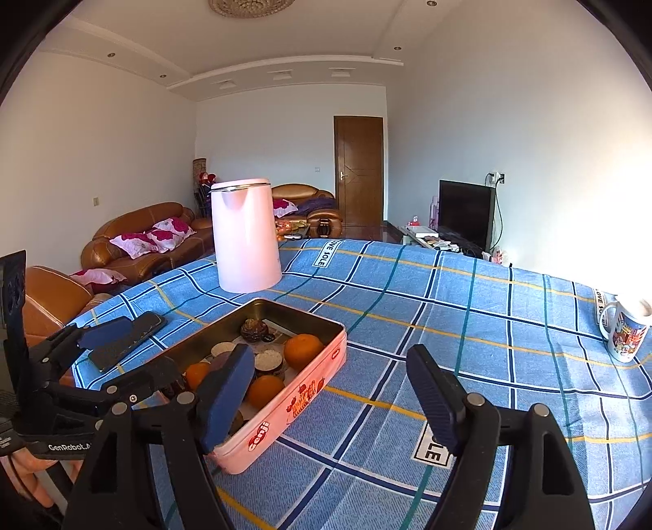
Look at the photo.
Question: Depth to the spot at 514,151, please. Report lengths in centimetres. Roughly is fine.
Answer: 113 cm

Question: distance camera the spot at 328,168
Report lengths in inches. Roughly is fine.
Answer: 161 in

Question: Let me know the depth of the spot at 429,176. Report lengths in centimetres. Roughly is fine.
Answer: 255 cm

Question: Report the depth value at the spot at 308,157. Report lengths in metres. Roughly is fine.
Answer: 3.97 m

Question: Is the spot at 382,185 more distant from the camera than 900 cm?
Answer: no

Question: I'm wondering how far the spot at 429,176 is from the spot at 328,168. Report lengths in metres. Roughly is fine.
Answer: 2.07 m

